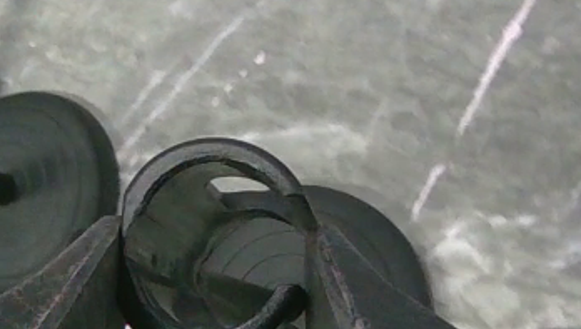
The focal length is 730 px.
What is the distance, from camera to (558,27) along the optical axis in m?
0.312

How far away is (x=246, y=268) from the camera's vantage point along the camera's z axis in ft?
0.485

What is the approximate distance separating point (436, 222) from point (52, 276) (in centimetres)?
22.9

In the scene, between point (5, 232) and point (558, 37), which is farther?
point (5, 232)

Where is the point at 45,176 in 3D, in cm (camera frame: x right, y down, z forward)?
(-12.4, 0.6, 36.1)

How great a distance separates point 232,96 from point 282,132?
33 millimetres

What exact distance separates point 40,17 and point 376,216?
0.724ft

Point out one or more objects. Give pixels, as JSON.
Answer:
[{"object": "black ring-shaped clip", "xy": [206, 151]}]

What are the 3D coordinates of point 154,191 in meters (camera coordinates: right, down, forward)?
(-0.026, 0.005, 0.136)

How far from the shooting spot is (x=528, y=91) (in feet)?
1.024

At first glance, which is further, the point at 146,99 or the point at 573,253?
the point at 146,99

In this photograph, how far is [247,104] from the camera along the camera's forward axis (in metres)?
0.351

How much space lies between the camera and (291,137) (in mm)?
342

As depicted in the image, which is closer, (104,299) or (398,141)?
(104,299)

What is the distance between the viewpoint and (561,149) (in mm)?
305

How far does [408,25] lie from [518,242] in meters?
0.107

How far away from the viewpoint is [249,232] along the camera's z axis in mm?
149

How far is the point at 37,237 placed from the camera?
35.8 cm
